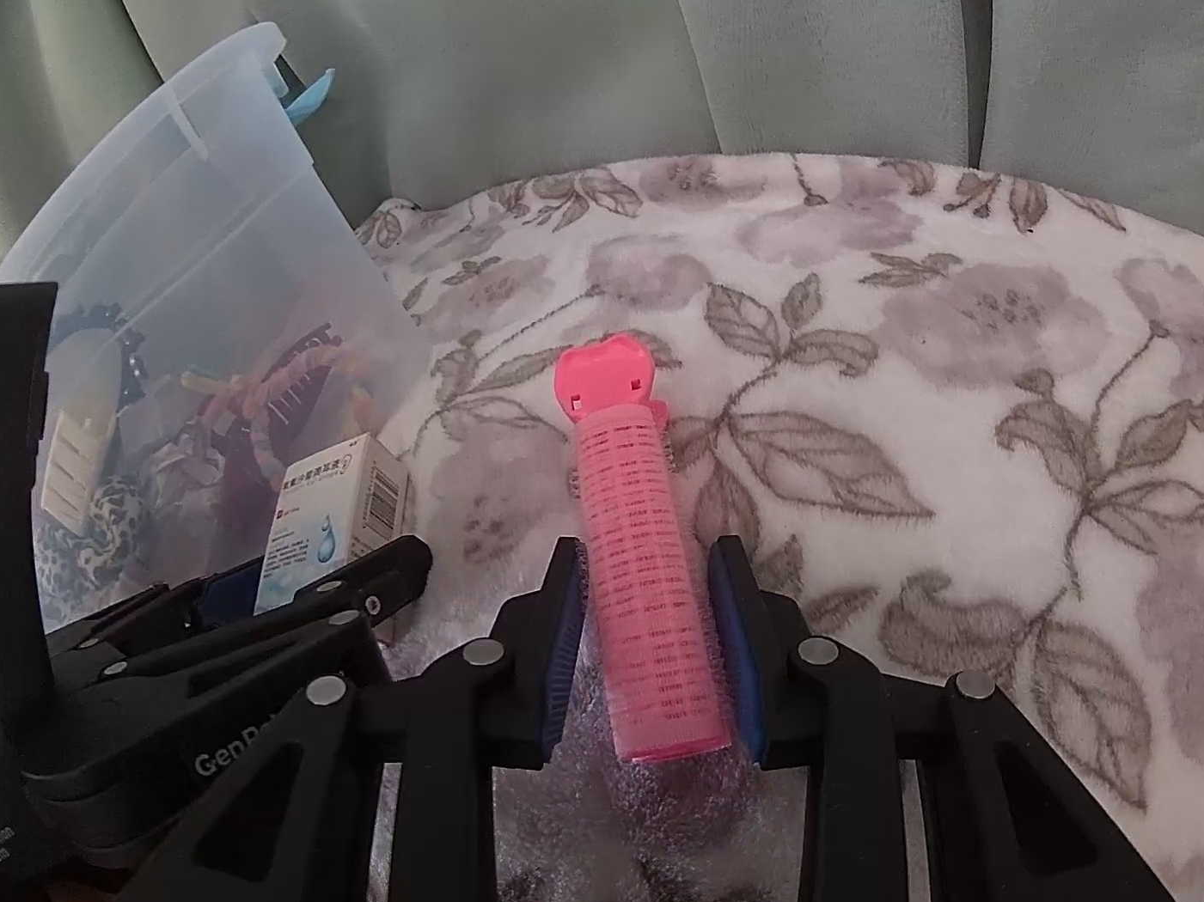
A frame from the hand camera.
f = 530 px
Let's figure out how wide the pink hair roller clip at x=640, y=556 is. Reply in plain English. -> Around 0.9 in, I'd say.
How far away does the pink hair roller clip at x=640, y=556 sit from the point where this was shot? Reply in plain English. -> Around 4.3 in.
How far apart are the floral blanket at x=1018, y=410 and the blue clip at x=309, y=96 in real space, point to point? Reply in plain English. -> Best guess: 11.6 in.
